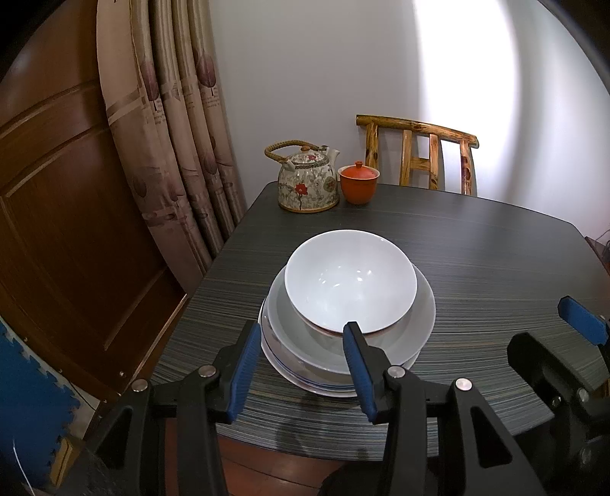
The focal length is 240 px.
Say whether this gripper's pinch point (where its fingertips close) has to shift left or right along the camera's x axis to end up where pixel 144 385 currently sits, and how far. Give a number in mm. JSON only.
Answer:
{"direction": "left", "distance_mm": 56}

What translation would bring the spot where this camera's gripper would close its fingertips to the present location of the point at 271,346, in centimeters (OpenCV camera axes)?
(-2.7, 4.2, 7.5)

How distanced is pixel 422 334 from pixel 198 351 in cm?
24.9

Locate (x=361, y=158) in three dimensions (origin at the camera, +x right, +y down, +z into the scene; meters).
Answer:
(0.207, -0.359, 0.727)

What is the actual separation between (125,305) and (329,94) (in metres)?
1.027

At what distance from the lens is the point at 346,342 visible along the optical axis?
104 mm

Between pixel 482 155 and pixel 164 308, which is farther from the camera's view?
pixel 164 308

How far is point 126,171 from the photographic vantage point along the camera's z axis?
0.565 meters

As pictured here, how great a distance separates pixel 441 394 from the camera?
63 mm

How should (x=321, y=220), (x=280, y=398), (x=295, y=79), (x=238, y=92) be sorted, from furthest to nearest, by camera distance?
(x=238, y=92)
(x=295, y=79)
(x=321, y=220)
(x=280, y=398)

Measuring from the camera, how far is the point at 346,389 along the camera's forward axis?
0.177 metres

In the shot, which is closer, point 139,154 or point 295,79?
point 139,154

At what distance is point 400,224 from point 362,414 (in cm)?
35.1

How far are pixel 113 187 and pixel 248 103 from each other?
559 millimetres

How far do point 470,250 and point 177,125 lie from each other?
835 millimetres

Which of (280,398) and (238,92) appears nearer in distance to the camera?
(280,398)

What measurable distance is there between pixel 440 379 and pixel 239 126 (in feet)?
3.092

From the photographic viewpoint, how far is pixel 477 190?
0.645 meters

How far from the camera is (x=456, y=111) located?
19.79 inches

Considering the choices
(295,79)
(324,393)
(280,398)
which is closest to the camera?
(324,393)

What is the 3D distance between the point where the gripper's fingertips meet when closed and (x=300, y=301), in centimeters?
5.5

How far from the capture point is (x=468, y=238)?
0.380 metres

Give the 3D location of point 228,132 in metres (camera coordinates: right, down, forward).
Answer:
(-0.282, -0.511, 0.789)

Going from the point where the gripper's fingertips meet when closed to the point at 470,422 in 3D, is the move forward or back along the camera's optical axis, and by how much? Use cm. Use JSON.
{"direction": "back", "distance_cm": 8.7}

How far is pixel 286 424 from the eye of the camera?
0.614ft

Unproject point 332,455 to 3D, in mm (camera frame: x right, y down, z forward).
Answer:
(29, 177, 160)

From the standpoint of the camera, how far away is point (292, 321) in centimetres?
20.1
